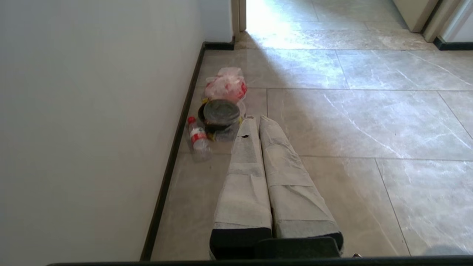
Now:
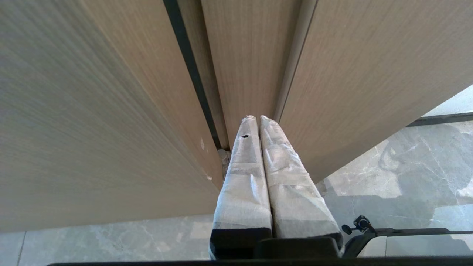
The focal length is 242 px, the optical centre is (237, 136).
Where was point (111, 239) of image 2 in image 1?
out of view
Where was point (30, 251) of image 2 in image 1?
out of view
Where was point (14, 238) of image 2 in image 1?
out of view
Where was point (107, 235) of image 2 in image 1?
out of view
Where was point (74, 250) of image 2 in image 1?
out of view
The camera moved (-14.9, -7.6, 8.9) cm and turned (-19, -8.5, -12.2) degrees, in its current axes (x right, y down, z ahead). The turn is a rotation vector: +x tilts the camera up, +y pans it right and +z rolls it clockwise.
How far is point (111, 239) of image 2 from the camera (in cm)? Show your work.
Same point in image 1: out of view, so can't triangulate
Depth ≈ 69.1 cm
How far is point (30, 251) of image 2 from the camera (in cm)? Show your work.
Same point in image 1: out of view, so can't triangulate
Depth ≈ 69.5 cm
